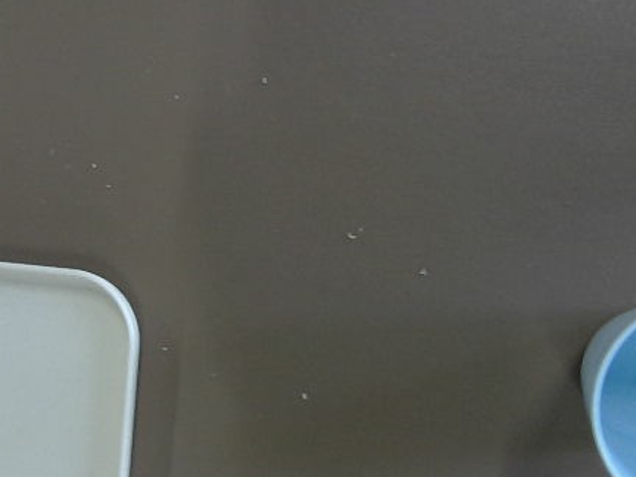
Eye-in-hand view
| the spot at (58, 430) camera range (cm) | 33.3 |
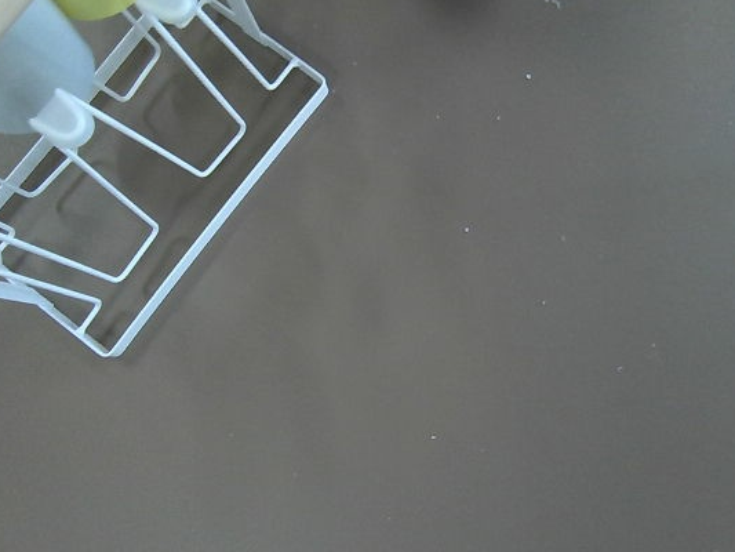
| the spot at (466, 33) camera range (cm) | 42.9 |
